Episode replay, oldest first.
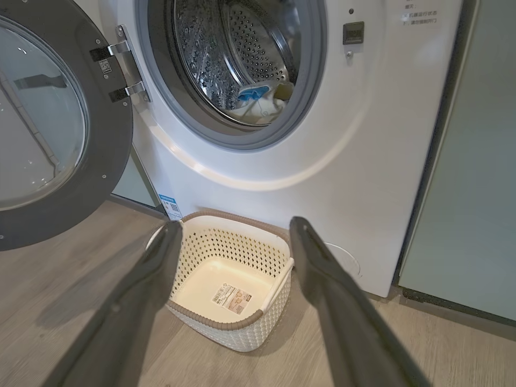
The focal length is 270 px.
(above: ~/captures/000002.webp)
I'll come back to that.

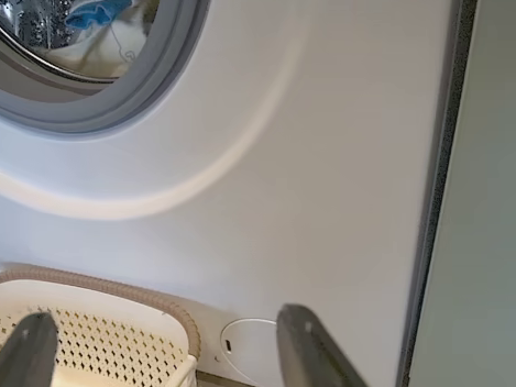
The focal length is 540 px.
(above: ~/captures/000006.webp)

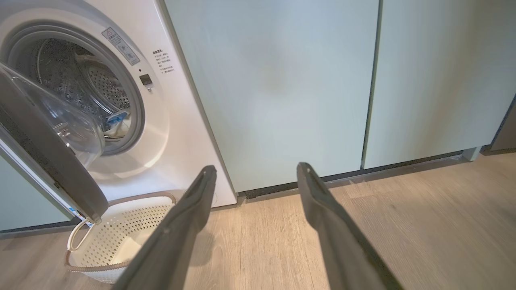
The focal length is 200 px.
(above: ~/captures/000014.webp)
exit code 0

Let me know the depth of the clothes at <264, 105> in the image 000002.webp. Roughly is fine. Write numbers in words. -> fifty-five centimetres
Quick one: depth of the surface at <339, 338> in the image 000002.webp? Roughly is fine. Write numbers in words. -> seven centimetres
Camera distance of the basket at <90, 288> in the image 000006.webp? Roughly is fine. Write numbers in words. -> fifty-two centimetres
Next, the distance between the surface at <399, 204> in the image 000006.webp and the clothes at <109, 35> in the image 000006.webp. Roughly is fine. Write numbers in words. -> thirty-three centimetres
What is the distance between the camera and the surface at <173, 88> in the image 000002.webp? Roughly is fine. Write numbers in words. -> forty-seven centimetres
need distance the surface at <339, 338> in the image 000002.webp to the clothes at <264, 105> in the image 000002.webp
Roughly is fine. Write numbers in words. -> fifty-three centimetres
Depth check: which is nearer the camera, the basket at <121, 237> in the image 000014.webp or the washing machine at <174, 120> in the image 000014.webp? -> the washing machine
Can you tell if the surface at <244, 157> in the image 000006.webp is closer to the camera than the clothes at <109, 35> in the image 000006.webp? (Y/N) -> Y
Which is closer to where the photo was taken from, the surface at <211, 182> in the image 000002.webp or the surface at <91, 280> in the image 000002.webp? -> the surface at <211, 182> in the image 000002.webp
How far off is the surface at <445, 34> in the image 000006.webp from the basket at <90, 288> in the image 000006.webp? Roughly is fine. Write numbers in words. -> thirty-nine centimetres
